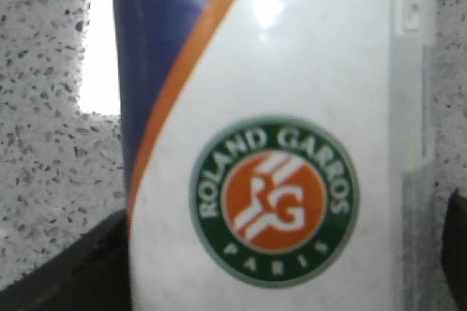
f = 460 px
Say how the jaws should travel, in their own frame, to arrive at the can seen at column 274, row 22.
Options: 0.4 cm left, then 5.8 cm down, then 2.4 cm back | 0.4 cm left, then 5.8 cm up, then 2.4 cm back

0.4 cm left, then 5.8 cm up, then 2.4 cm back

